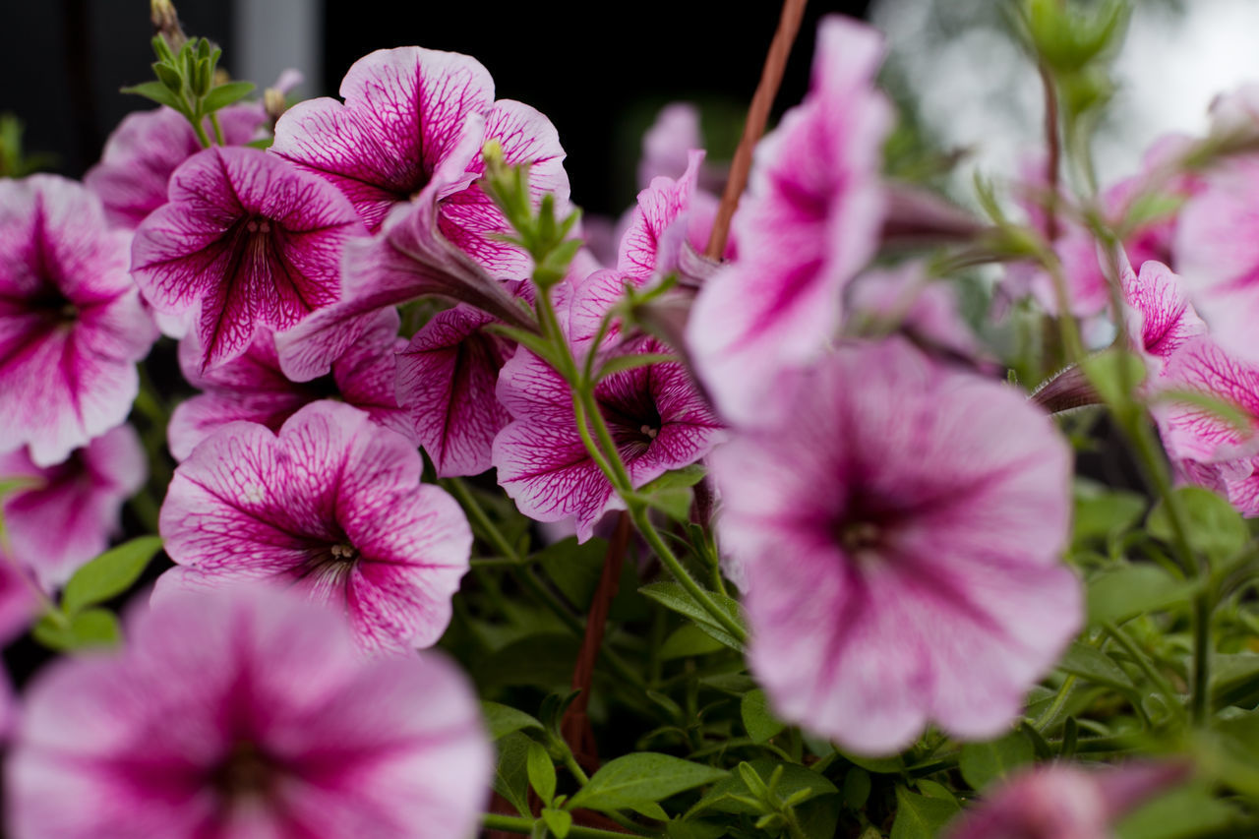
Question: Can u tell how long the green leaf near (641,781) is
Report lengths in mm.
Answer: 31

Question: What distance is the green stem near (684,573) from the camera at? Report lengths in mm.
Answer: 264

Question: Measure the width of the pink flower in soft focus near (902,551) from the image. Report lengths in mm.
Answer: 63

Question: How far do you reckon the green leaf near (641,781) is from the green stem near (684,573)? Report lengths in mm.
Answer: 41

